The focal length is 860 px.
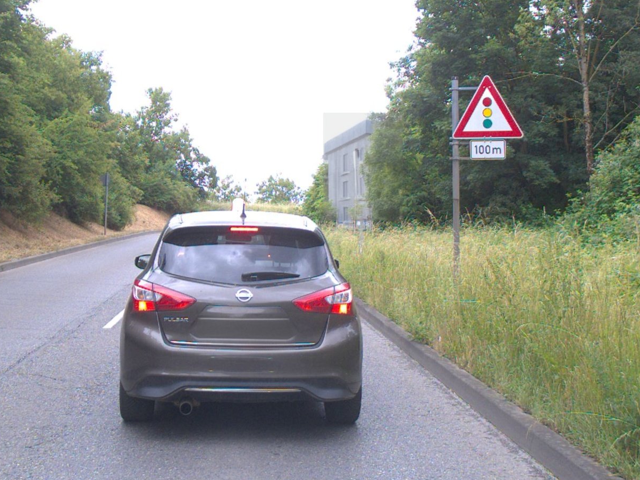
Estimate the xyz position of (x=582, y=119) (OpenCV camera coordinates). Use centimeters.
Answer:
(895, -394, 2989)

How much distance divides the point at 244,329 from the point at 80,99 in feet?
105

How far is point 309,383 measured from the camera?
5730mm

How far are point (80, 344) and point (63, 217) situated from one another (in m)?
32.0

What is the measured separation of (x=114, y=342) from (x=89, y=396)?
2.89 metres

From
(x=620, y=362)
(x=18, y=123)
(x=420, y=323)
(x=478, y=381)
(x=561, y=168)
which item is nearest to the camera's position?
(x=620, y=362)

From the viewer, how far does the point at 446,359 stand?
857cm

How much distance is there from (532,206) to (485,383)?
85.6 feet

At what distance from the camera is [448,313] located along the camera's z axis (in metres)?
9.03

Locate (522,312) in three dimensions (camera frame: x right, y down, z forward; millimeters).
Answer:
(1762, 598, 7661)

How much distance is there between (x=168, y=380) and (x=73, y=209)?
37316 millimetres

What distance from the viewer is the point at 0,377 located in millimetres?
7809

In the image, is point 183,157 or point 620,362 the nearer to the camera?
point 620,362

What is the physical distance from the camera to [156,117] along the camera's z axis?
258ft

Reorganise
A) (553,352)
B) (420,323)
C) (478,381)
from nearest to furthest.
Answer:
(553,352)
(478,381)
(420,323)

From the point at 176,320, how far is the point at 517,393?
274 centimetres

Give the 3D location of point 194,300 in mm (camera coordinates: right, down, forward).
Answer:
(-852, 392, 5800)

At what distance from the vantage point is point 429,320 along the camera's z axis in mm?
9973

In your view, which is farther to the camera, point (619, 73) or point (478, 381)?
point (619, 73)

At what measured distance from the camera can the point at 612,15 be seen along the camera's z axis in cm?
3001

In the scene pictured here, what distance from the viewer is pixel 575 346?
606cm

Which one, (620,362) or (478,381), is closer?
(620,362)

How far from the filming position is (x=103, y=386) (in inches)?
294
